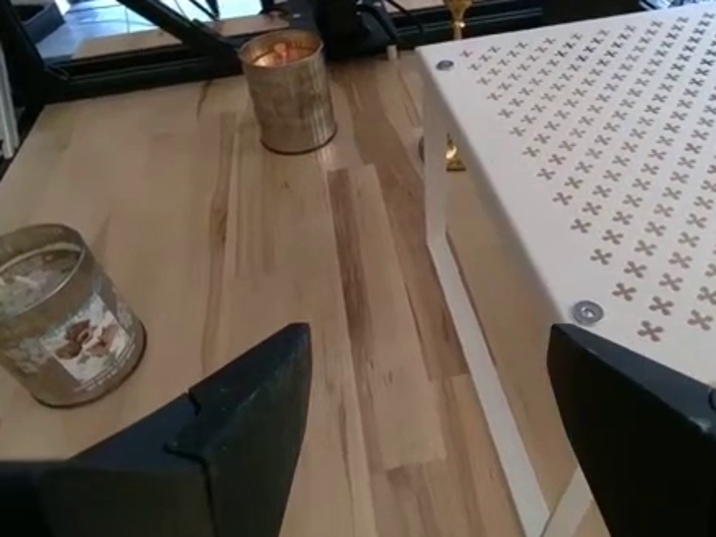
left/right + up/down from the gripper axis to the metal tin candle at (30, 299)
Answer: left by 21.8 centimeters, then down by 7.7 centimeters
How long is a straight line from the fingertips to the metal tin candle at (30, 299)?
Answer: 29.2 centimeters
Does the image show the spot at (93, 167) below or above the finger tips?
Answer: above
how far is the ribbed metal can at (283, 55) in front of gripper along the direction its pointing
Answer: 43.2 centimeters
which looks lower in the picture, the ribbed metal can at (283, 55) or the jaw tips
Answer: the jaw tips
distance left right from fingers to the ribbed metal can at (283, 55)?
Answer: left by 11.1 centimeters
